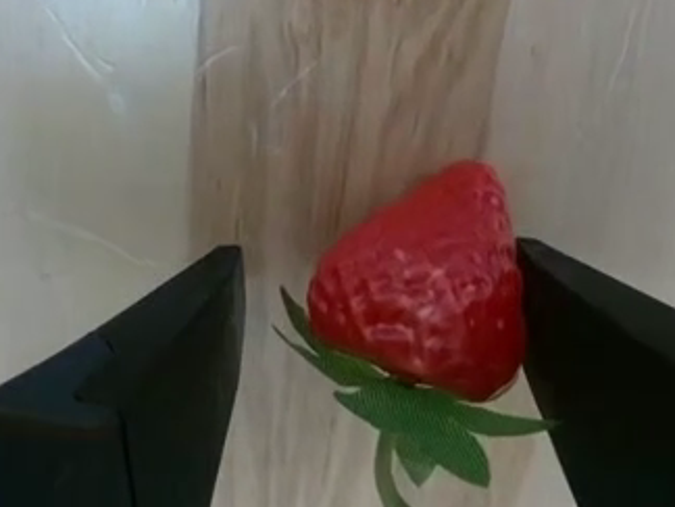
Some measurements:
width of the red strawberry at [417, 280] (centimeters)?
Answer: 2.8 centimeters
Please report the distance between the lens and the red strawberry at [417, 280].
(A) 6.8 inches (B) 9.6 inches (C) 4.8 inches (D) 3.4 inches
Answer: (D) 3.4 inches
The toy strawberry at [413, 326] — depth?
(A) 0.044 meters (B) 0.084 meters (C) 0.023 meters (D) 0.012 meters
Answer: (B) 0.084 meters
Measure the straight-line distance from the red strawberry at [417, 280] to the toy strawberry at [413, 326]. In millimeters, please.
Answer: 6 millimeters
